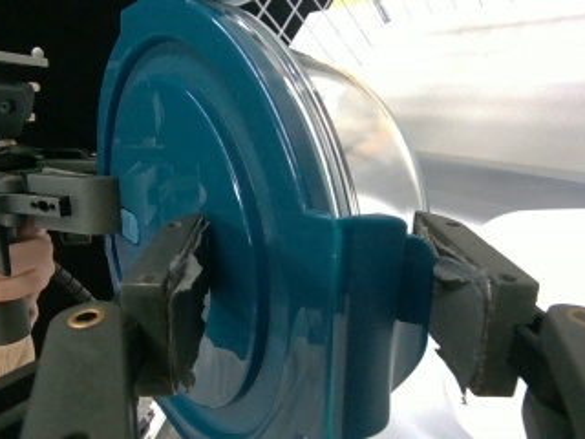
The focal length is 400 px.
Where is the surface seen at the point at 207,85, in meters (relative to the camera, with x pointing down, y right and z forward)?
(-0.031, -0.020, 0.091)

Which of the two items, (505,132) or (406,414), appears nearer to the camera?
(406,414)

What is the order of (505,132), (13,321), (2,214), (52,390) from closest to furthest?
1. (52,390)
2. (2,214)
3. (13,321)
4. (505,132)

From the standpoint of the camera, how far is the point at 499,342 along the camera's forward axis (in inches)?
2.72

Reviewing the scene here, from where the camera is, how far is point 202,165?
0.096 metres

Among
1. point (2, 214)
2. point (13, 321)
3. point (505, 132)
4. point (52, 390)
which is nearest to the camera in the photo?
point (52, 390)

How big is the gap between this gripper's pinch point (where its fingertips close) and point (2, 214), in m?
0.145

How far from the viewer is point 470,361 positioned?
0.233ft

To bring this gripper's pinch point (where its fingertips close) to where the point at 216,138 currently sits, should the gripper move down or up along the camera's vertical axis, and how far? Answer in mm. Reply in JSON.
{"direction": "up", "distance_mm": 25}

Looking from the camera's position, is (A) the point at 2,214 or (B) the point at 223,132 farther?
(A) the point at 2,214

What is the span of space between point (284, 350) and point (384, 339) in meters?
0.021

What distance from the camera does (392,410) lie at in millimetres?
259

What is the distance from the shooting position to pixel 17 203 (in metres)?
0.164

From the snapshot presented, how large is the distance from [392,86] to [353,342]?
0.354 metres

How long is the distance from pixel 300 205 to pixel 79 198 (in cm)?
13.0

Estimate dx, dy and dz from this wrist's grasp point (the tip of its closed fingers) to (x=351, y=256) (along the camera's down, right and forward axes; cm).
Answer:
(0.0, 0.6, -4.7)

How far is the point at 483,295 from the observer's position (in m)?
0.069

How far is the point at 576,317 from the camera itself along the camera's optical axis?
0.066 metres

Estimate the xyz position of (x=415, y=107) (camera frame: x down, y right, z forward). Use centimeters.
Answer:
(-9.8, 10.7, 35.0)

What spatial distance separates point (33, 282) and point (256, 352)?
0.214 metres

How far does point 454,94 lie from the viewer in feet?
1.089

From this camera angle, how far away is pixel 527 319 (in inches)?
2.72

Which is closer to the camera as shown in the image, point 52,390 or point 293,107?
point 52,390

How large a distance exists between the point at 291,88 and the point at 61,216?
0.130 meters

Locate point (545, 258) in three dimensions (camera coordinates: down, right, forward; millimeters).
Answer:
(18, 118, 190)

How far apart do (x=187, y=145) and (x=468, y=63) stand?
31.5cm

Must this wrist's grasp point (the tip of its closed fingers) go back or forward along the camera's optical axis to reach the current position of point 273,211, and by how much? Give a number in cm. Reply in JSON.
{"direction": "back", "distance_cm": 3.6}
